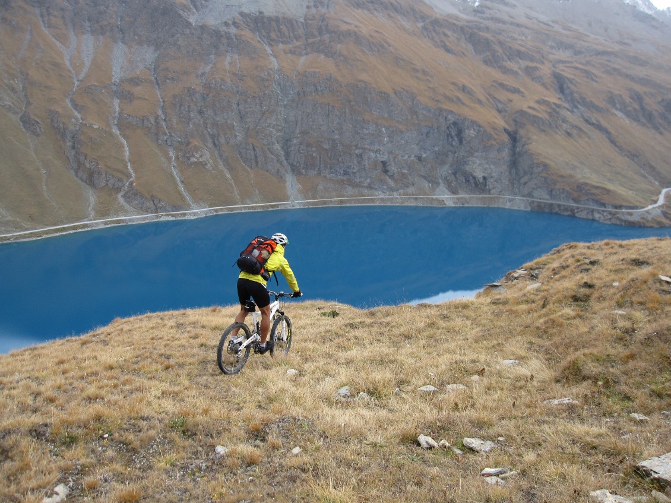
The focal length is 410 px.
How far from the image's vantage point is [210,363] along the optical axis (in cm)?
952

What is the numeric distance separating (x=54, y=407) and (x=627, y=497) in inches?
293

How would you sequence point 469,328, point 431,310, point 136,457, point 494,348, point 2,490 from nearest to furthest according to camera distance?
point 2,490
point 136,457
point 494,348
point 469,328
point 431,310

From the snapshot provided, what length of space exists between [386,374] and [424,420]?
2358 mm

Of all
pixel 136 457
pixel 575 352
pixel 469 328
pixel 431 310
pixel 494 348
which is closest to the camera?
pixel 136 457

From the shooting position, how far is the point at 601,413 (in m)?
6.14

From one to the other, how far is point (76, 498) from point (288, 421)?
280cm

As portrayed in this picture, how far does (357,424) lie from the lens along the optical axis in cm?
607

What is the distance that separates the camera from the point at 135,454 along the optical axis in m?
5.22

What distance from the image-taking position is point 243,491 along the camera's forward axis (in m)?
4.46

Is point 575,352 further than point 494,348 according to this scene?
No

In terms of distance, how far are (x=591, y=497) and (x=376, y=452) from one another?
93.7 inches

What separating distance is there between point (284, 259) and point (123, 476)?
16.8 ft

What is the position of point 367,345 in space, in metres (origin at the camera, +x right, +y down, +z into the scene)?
(0.87, 2.58, 11.30)

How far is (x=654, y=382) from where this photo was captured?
675 cm

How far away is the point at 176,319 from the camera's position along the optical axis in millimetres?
15172

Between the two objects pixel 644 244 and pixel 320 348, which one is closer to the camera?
pixel 320 348

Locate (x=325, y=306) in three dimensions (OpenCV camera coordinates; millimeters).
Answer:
(-503, 2672, 19891)

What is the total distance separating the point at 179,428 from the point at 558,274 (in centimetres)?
1464

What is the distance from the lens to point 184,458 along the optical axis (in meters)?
5.20

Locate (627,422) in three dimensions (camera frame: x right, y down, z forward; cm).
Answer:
(410, 240, 577)

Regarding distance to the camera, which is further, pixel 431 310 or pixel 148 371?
pixel 431 310

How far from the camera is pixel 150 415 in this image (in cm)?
614
